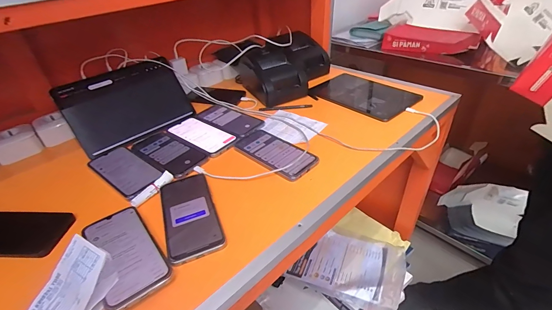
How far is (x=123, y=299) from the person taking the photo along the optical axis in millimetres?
341

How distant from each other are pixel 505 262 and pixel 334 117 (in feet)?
2.015

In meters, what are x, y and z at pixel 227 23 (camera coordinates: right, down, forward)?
(-0.173, -0.469, 1.037)

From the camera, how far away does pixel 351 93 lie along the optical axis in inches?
30.17

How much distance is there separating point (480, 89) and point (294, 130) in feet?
4.396

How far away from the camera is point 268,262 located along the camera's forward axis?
15.09 inches

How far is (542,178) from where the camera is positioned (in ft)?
2.347

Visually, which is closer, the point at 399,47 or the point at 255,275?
the point at 255,275

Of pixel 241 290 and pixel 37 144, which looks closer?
pixel 241 290

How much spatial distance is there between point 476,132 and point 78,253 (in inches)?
70.44

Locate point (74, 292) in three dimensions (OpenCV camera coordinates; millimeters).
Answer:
(-235, 160, 339)

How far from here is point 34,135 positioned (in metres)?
0.654

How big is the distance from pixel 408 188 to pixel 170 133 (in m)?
0.733

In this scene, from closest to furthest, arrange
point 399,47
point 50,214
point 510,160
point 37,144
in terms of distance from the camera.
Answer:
point 50,214
point 37,144
point 399,47
point 510,160

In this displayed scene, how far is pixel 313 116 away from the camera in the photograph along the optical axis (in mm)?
721

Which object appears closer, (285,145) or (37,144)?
(285,145)

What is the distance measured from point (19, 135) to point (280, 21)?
876 mm

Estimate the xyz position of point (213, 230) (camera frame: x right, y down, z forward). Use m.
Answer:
(-0.090, 0.110, 0.421)

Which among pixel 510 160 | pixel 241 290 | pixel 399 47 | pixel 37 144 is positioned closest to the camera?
pixel 241 290

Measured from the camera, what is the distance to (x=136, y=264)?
379 millimetres

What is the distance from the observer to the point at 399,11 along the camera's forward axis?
1.098 metres

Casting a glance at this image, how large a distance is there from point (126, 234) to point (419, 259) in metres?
1.466

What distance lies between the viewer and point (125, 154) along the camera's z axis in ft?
1.969
